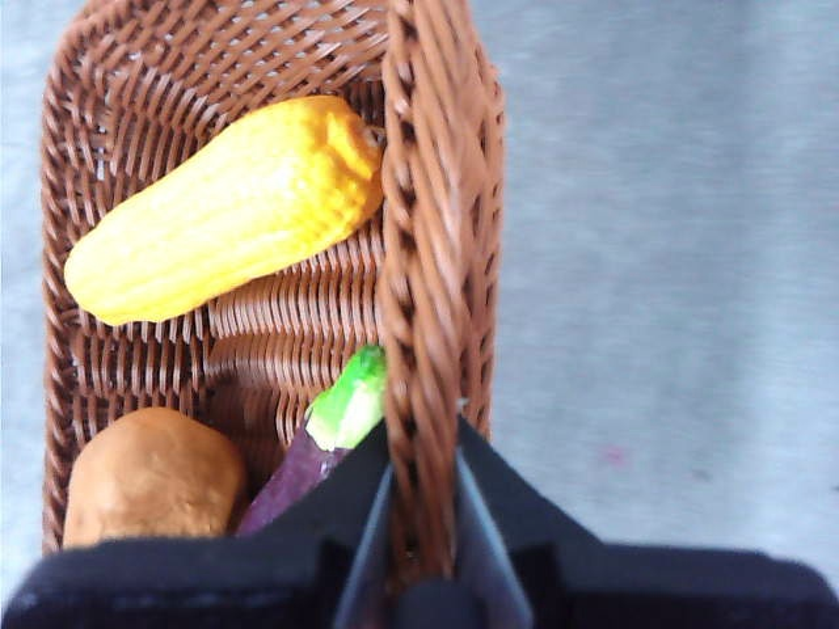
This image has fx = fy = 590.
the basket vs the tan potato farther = the basket
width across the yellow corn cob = 4.0 centimeters
